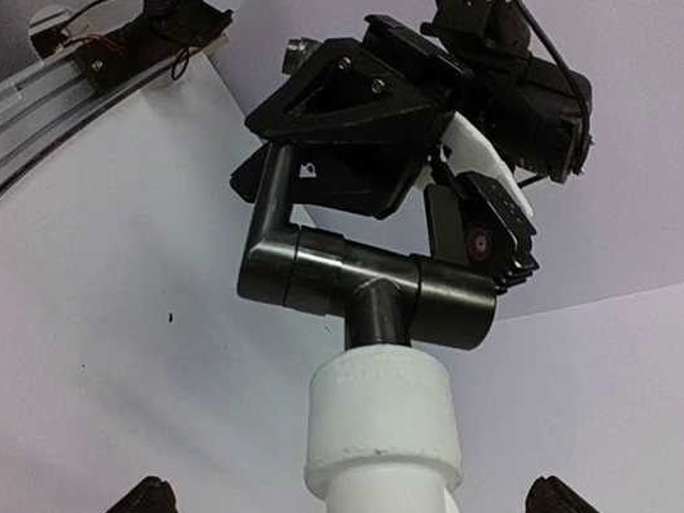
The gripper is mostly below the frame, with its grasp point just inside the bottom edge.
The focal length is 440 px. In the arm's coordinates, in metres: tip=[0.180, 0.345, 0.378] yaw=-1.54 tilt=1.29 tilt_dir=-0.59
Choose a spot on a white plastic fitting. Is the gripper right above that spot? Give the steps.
White plastic fitting: at (386, 471)
Where the gripper would land: (372, 504)
Offset right in the picture ≈ -0.012 m (as if seen from straight overhead; perspective puts the point's pixel right of the landing spot)
Offset up in the picture ≈ 0.008 m
Picture right, in the arm's axes = (cos(yaw), sin(yaw)) = (cos(-1.54), sin(-1.54)) = (0.031, -1.000)
Picture up, in the arm's axes = (-sin(yaw), cos(yaw)) = (1.000, 0.031)
Move = offset right × picture right + offset up × picture up = -0.012 × (0.031, -1.000) + 0.008 × (1.000, 0.031) = (0.008, 0.012) m
New position = tip + move = (0.180, 0.345) + (0.008, 0.012) = (0.188, 0.357) m
Distance to move = √(0.008² + 0.012²) = 0.014 m
Lined up (within 0.02 m)? 0.014 < 0.02, so yes
